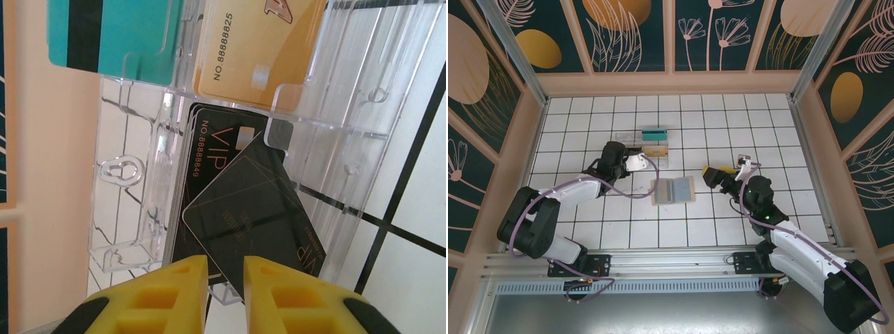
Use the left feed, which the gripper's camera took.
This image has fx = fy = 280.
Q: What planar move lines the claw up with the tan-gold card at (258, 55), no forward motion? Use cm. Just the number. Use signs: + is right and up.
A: 1.4, 6.3
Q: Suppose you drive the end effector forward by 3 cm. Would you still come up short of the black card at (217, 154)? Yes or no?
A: Yes.
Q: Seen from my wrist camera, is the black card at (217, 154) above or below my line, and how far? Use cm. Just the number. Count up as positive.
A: 2.4
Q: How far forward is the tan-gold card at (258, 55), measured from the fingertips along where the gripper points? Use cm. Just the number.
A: 5.5
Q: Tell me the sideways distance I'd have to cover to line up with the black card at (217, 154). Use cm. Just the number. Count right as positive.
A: -0.3
